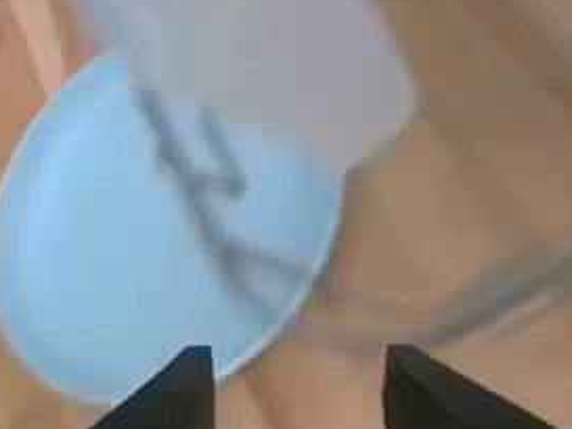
Could you tell me how far apart the spot at (422, 425) and the spot at (510, 176) really are? A rough figure will do. Use a full sentence.
Answer:
As the crow flies, the spot at (422, 425) to the spot at (510, 176) is 19 centimeters.
Tell me the distance from the viewpoint to the spot at (212, 216). A rough figure will do. Use a full sentence.
Answer:
Measured from the camera, the spot at (212, 216) is 31 centimeters away.
How far do you reckon the spot at (306, 38) is from the spot at (478, 88)? A rough figure will do. Use a full sentence.
Answer:
Measured point to point, the spot at (306, 38) and the spot at (478, 88) are 13 centimeters apart.
Looking from the camera, how much further away is the spot at (478, 88) than the spot at (422, 425)? A rough figure will do. Use a full sentence.
Answer:
Relative to the spot at (422, 425), the spot at (478, 88) is further back by 20 centimeters.
In the actual world, the spot at (212, 216) is how far from the spot at (336, 306)? A rough figure will do. Use a full sentence.
Answer:
A straight line from the spot at (212, 216) to the spot at (336, 306) would be 7 centimeters long.
Guess how far the spot at (336, 306) is from the lens. A rough figure will do. Use a full sentence.
Answer:
From where the picture was taken, the spot at (336, 306) is about 27 centimeters away.
distance from camera to the spot at (306, 38)? A rough figure will do. Use a full sentence.
Answer:
The spot at (306, 38) sits 17 centimeters from the camera.
How far away does the spot at (510, 176) sit from the point where this was shot? A rough figure will do. Use a full sentence.
Answer:
From the viewpoint of this photo, the spot at (510, 176) is 27 centimeters away.
